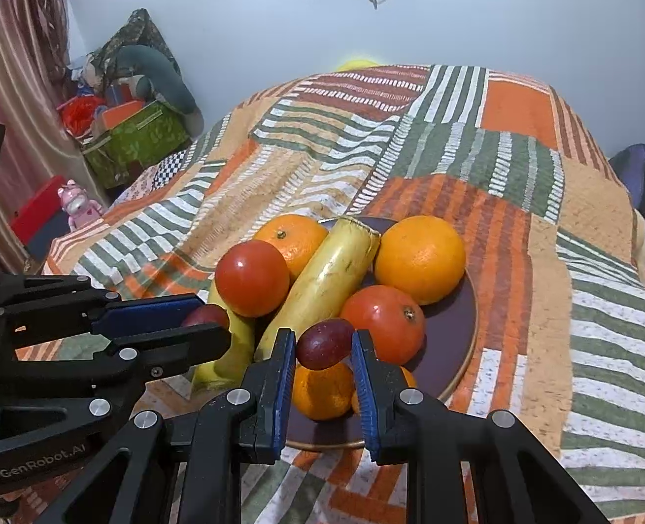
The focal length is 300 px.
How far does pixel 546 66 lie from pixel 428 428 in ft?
4.18

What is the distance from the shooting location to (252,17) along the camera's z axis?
3.063 feet

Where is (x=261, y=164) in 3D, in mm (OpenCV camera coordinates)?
(-75, -120, 359)

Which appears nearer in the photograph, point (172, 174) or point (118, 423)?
point (118, 423)

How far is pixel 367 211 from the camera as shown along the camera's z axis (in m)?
0.28

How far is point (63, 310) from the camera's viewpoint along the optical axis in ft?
0.32

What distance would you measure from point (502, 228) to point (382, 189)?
128 mm

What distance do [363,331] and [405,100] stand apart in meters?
0.41

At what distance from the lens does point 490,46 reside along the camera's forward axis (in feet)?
2.50

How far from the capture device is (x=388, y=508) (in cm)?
11.4

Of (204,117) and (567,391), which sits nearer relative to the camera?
(567,391)

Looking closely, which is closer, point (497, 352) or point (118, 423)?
point (118, 423)

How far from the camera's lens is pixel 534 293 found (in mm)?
178

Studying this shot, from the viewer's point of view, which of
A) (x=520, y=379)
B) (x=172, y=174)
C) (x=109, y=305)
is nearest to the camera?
(x=109, y=305)

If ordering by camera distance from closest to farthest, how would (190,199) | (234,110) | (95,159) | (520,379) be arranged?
(520,379) < (190,199) < (234,110) < (95,159)

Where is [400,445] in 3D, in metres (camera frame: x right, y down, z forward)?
(0.020, 0.046, 0.065)

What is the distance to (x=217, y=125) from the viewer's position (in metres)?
0.49

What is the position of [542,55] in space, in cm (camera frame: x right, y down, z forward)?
(79.4, -74.8, 68.7)

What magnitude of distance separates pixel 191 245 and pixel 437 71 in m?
0.47

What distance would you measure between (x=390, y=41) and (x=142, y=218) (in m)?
1.04

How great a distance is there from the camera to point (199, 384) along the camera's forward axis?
0.474 ft

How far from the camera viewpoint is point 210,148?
481 mm

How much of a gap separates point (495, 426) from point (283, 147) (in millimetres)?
377
